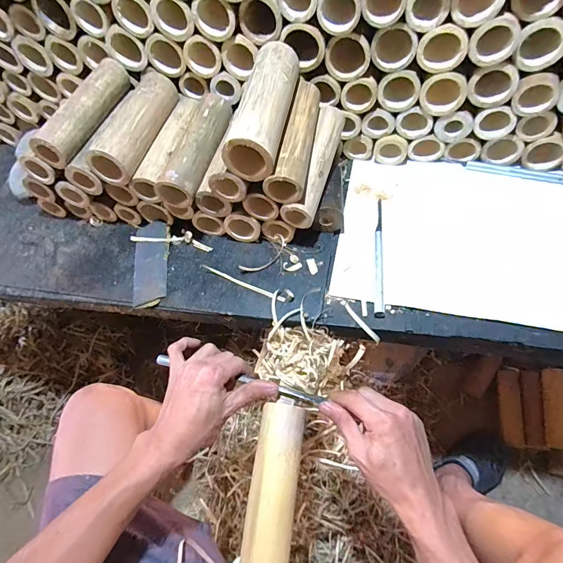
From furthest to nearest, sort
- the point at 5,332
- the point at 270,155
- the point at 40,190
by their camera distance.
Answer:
the point at 5,332, the point at 40,190, the point at 270,155

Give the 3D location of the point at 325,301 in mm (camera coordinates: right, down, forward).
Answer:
(57, 25, 463)

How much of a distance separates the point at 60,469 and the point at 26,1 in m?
0.62

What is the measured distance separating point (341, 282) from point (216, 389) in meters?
0.21

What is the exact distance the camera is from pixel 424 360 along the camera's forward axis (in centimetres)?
95.2

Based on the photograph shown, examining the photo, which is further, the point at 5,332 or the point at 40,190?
the point at 5,332

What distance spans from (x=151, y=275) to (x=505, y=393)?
0.91 metres

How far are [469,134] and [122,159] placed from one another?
0.48 m

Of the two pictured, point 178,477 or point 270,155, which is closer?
point 270,155

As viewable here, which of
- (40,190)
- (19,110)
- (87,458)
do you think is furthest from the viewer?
(19,110)

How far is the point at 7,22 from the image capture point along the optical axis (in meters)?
0.51

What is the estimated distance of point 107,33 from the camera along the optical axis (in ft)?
1.63

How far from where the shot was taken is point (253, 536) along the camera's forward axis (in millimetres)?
368

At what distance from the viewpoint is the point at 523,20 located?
1.340ft

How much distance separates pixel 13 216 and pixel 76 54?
28.2 centimetres

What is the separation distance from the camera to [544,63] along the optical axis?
43.5 cm

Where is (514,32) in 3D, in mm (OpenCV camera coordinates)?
(266, -285, 408)

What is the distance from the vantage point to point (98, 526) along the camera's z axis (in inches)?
12.68

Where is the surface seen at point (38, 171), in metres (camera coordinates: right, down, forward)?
(-0.340, -0.153, 0.501)

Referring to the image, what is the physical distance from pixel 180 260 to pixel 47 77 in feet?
1.25

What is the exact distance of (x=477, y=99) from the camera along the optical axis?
48.7 centimetres

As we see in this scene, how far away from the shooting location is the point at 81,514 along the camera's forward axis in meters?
0.33
